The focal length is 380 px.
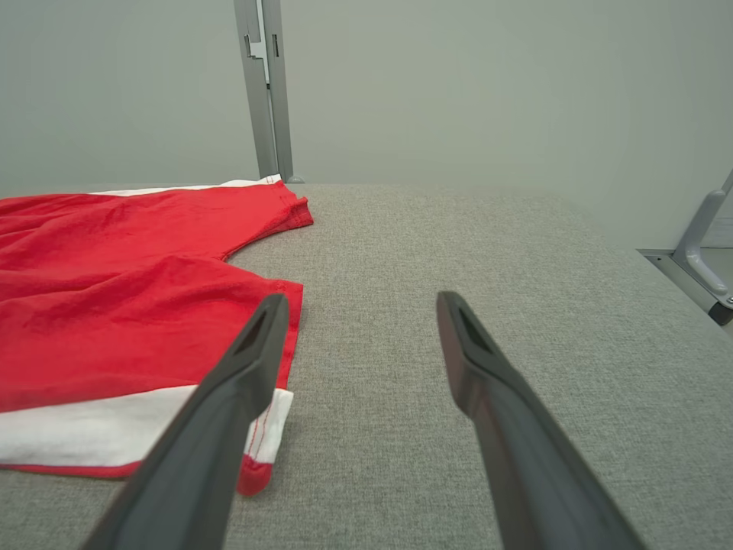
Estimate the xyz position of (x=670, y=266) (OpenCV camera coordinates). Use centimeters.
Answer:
(73.5, -2.1, 92.9)

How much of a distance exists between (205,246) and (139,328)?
0.092 m

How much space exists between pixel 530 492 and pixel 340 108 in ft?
2.390

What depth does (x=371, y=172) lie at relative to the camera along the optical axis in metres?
0.772

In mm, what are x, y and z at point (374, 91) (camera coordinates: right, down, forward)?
(15, -334, 683)

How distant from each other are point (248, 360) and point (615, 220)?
974 mm

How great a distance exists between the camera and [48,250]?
0.279 metres

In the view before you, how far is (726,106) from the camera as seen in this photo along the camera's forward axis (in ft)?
2.335

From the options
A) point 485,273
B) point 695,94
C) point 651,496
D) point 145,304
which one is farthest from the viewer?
point 695,94

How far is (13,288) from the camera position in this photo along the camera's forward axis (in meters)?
0.232

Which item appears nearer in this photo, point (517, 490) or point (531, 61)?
point (517, 490)

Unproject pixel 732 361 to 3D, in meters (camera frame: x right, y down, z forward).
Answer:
(0.235, 0.056, 0.244)

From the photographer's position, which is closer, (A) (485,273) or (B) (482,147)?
(A) (485,273)

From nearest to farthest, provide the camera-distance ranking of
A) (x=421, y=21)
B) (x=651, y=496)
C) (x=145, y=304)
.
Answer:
(x=651, y=496)
(x=145, y=304)
(x=421, y=21)

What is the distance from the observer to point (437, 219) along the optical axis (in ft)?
1.253

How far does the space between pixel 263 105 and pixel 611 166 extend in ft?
2.297

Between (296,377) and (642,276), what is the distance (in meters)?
0.292

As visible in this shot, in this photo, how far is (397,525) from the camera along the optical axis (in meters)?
0.165

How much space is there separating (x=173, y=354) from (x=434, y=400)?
152 mm

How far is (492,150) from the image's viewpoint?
75.4 cm

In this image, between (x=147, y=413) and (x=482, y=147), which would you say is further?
(x=482, y=147)

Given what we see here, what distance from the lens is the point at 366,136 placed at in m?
0.729

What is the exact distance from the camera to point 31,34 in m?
0.591
